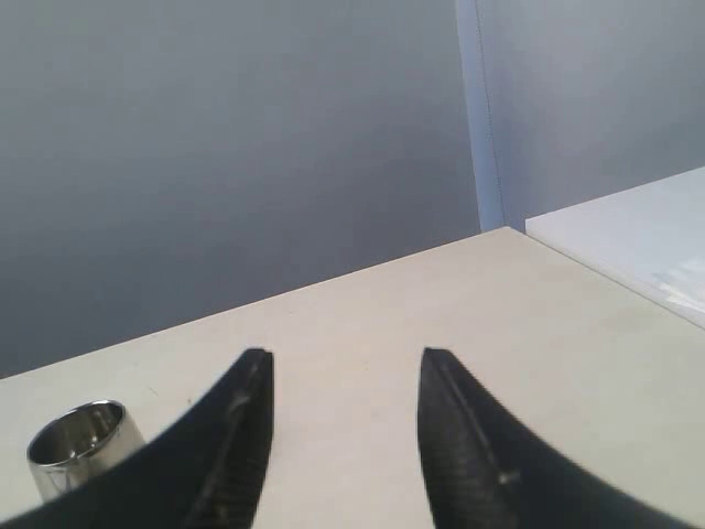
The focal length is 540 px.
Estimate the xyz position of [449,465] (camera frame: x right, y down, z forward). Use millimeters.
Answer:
(17, 38, 93)

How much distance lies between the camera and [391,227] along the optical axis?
3.223 feet

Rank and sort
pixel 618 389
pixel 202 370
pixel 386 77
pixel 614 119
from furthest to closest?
1. pixel 614 119
2. pixel 386 77
3. pixel 202 370
4. pixel 618 389

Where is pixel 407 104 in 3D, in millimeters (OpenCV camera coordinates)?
(94, -233, 917)

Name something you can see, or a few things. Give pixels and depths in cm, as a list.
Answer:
- pale table (364, 309): 61.0 cm
- cup (75, 443): 40.8 cm

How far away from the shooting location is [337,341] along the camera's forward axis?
0.560m

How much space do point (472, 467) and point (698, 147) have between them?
4.271 ft

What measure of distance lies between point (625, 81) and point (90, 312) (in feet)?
3.422

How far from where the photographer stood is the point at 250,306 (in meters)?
0.678

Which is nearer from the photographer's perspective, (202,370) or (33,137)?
(202,370)

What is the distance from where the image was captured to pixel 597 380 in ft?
1.389

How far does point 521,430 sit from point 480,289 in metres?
0.522

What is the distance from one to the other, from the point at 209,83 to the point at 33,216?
32.6cm

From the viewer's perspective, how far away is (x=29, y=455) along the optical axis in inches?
14.47

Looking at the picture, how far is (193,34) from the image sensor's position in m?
0.785

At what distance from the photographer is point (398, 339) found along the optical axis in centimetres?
53.7

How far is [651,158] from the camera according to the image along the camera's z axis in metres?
1.123

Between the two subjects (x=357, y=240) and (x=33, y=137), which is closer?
(x=33, y=137)
